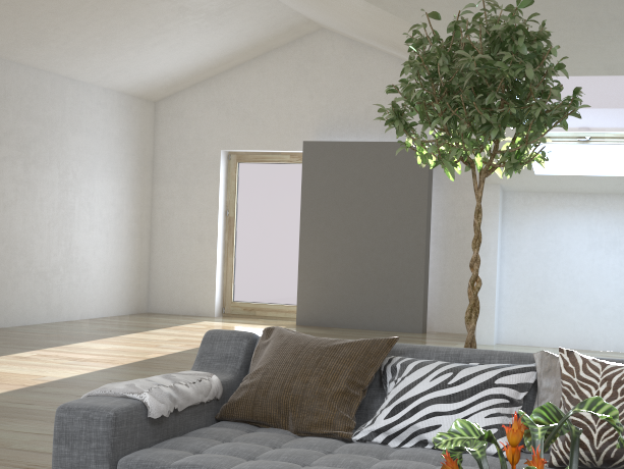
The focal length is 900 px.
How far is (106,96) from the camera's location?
37.4ft

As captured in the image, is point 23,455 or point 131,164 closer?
point 23,455

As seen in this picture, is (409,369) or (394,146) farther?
(394,146)

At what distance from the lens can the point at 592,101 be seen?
27.2 ft

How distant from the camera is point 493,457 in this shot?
8.75 ft

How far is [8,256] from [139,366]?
3329mm

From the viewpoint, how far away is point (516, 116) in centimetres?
322

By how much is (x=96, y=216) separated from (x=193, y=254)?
4.53 ft

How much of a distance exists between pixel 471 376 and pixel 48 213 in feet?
27.7

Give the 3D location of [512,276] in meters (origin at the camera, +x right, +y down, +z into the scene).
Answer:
(2.15, 0.45, 9.55)

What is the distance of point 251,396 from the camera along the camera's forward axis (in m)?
3.11

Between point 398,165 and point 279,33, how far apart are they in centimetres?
221

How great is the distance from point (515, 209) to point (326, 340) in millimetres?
6775

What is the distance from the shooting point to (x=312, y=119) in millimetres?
11458

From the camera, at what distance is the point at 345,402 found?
9.77 ft

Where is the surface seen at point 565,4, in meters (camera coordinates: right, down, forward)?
(1.84, -1.68, 6.45)

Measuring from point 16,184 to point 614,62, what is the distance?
20.8 feet

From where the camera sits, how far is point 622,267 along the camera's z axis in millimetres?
9080

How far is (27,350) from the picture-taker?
8180 millimetres

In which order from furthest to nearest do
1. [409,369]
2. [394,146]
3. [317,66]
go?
[317,66] > [394,146] > [409,369]

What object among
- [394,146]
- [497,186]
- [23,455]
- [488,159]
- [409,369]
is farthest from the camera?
[394,146]

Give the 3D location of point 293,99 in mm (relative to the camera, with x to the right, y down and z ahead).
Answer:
(-216, -1694, 11563)

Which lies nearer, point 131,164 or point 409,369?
point 409,369
